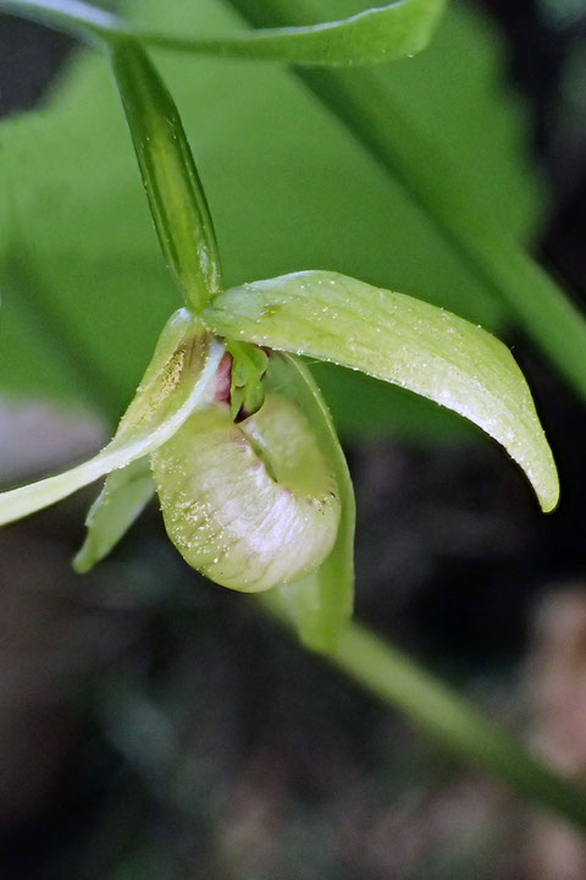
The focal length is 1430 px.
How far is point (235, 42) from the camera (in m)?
0.10
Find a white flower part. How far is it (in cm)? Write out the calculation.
Pixel: (249, 495)
Opposite edges: (191, 417), (305, 573)
Size in pixels = √((305 - 191)² + (573 - 417)²) = 193 px
True size ≈ 1.6 cm
Distance = focal length × true size / size in pixels = 1430 × 1.6 / 193 = 11.9 cm
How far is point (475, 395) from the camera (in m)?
0.11
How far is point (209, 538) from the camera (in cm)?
11.7
